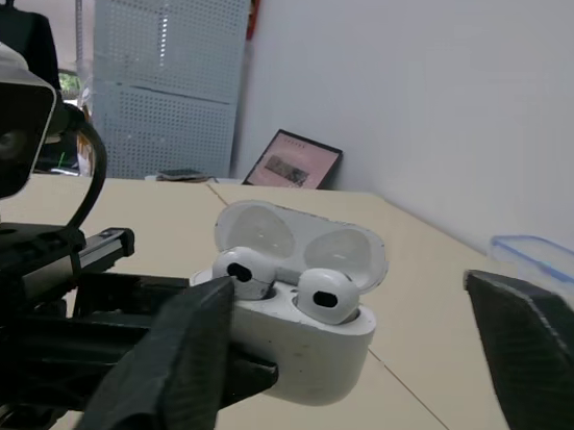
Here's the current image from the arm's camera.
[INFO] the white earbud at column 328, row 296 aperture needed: 1.6 centimeters
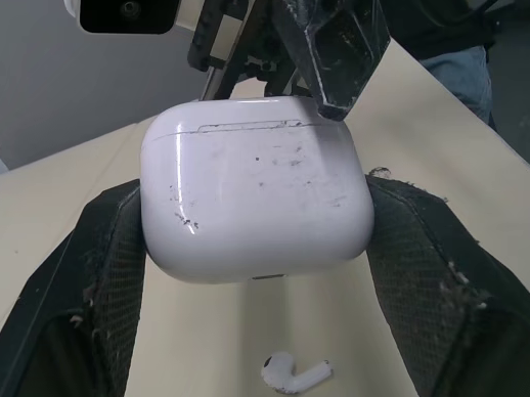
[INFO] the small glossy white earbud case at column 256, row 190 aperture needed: 4.9 centimeters
